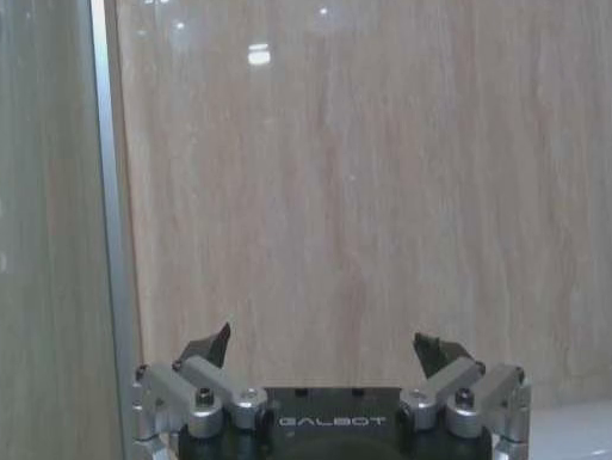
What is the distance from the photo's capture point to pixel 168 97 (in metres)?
0.646

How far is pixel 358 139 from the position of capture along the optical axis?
2.158ft

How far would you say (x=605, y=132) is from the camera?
0.672 meters

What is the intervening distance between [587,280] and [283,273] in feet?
1.767

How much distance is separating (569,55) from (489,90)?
0.510 ft

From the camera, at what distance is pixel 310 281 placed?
65.4cm

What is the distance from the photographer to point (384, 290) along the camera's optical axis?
660mm

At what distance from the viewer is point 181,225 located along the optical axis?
0.643 m

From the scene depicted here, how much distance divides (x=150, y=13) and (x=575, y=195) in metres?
0.777

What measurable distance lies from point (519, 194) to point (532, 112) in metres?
0.110

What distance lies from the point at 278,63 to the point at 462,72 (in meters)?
0.321

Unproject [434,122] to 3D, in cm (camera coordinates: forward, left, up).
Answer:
(66.3, -22.2, 14.0)

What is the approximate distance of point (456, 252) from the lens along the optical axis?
665mm

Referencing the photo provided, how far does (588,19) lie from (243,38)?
61.4 cm

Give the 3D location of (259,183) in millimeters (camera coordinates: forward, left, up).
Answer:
(650, 80, 59)

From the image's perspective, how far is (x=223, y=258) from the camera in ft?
2.123

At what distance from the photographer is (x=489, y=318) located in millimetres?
669

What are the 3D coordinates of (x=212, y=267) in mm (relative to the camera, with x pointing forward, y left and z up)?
(646, 158, -47)
